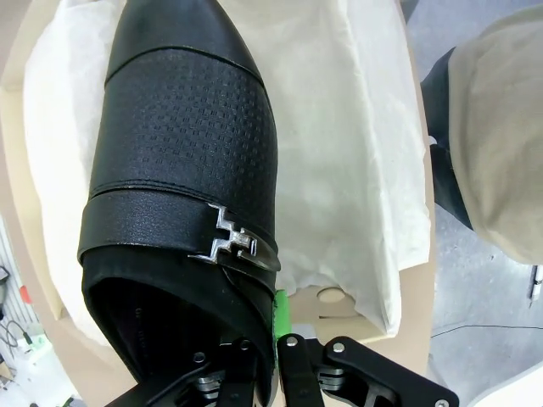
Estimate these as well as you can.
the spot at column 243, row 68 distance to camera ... 126 mm
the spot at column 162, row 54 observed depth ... 112 mm
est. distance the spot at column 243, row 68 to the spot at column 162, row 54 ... 36 mm
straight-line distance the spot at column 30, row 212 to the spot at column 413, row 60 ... 499 mm
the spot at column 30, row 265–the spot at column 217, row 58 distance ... 454 mm
